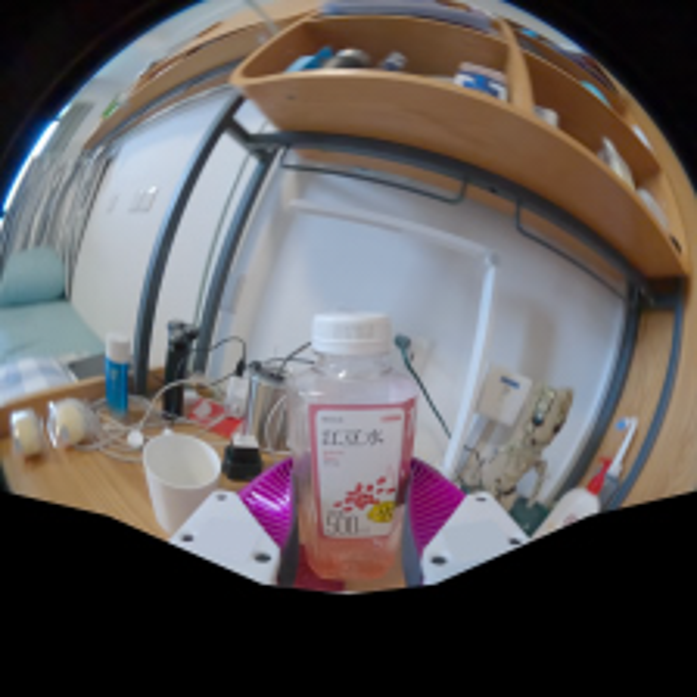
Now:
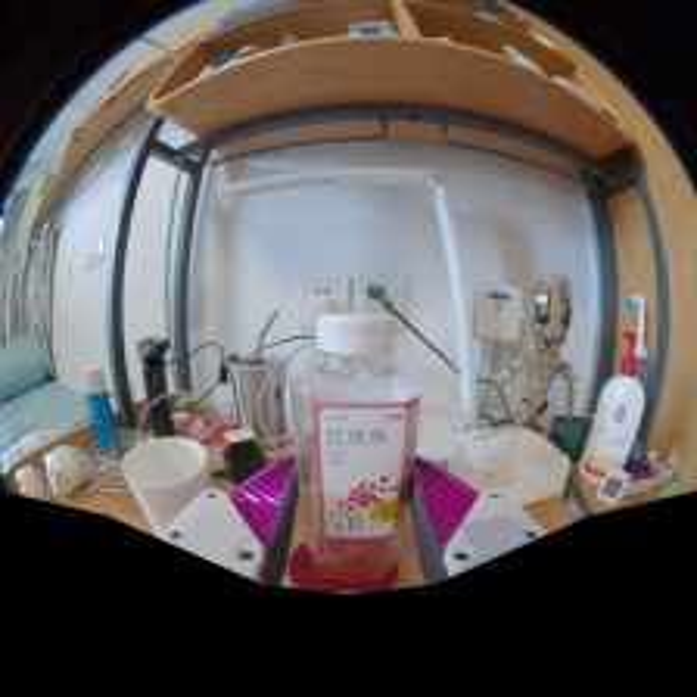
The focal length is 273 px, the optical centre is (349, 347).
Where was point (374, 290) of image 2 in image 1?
[401, 340]
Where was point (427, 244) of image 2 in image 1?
[463, 313]
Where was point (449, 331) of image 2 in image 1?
[455, 397]
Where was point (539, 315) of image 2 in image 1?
[535, 418]
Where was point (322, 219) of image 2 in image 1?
[374, 256]
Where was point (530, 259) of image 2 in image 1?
[550, 354]
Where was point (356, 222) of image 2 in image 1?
[405, 271]
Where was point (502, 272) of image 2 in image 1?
[520, 360]
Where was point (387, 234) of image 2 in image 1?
[430, 292]
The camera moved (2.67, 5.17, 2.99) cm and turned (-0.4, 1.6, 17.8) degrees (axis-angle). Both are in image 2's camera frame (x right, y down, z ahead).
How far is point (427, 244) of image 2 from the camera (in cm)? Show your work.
Match in image 1: (463, 313)
Lens distortion: too large to triangulate
Estimated depth ≈ 40.5 cm
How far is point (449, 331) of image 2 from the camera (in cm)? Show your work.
Match in image 1: (455, 397)
Lens distortion: too large to triangulate
Estimated depth ≈ 42.0 cm
